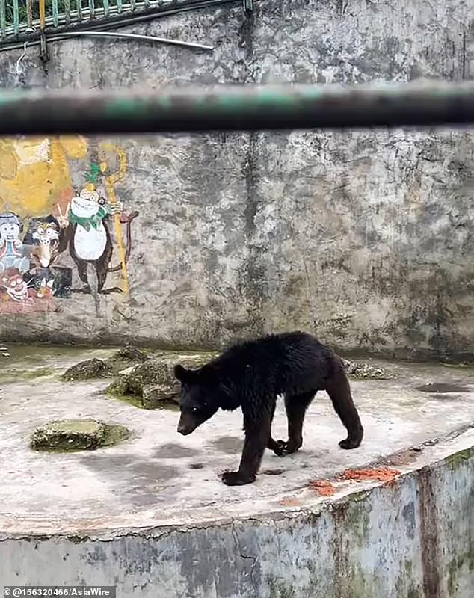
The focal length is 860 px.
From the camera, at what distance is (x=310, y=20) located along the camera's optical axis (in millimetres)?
7844

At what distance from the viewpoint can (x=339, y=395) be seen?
4996mm

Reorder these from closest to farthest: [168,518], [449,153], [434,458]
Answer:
1. [168,518]
2. [434,458]
3. [449,153]

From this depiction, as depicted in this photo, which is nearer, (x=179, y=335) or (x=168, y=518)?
(x=168, y=518)

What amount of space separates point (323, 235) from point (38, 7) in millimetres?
3626

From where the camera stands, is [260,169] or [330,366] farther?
[260,169]

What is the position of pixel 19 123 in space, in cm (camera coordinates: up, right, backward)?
(18, -22, -88)

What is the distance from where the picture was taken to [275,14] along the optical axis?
7.92 meters

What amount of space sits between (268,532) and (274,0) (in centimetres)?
533

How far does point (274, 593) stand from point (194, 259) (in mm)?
4482

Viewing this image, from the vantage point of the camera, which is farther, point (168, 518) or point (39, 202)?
point (39, 202)

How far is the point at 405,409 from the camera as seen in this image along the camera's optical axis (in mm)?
6117

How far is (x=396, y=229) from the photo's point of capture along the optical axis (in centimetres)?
782

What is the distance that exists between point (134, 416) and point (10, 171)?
12.3 feet

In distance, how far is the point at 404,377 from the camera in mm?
7184

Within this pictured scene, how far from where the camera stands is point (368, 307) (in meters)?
7.98

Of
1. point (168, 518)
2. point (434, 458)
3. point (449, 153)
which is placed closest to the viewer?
point (168, 518)

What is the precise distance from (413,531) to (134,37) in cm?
545

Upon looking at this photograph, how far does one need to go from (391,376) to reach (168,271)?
8.24 feet

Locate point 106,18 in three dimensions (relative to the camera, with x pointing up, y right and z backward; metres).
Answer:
(2.72, -1.26, -8.37)

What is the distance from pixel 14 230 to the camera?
8.82 meters

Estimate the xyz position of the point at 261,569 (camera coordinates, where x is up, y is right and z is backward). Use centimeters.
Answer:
(-136, 12, -432)

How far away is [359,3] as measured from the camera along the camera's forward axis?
7.70 m
